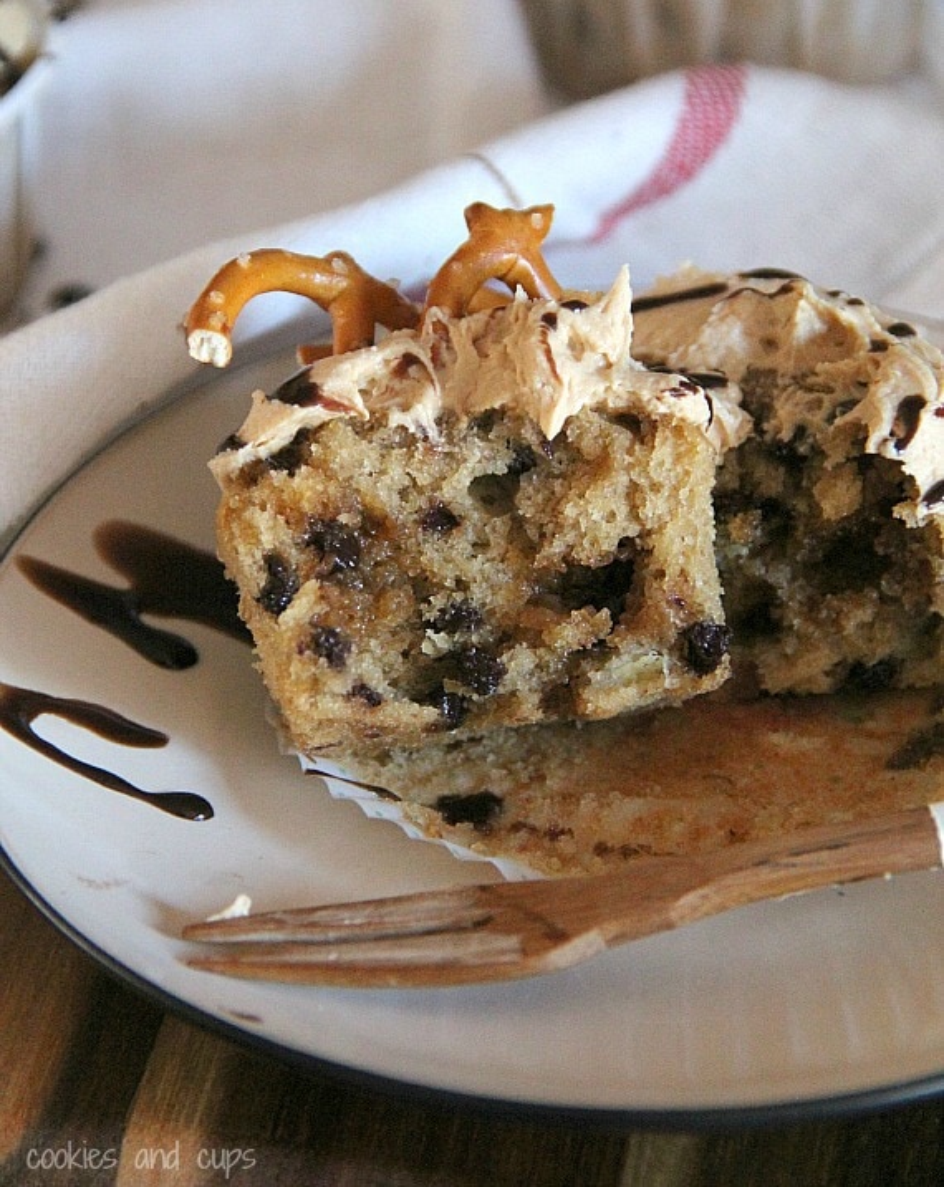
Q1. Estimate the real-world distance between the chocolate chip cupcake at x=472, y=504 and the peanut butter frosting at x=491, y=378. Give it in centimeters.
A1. 1.7 cm

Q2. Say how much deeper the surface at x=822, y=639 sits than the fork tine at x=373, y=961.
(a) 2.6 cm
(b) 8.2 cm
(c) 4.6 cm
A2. (c) 4.6 cm

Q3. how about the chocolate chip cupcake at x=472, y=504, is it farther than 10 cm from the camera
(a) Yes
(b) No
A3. (a) Yes

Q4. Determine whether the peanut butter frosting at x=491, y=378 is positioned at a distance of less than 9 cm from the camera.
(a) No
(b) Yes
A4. (a) No

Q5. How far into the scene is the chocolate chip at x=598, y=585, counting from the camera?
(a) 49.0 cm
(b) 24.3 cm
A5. (b) 24.3 cm

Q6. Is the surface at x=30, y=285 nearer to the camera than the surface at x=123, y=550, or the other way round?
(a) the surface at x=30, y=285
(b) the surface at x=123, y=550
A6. (b) the surface at x=123, y=550

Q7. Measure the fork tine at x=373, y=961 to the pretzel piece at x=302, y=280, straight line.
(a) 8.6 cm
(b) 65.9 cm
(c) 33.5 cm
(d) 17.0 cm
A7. (a) 8.6 cm

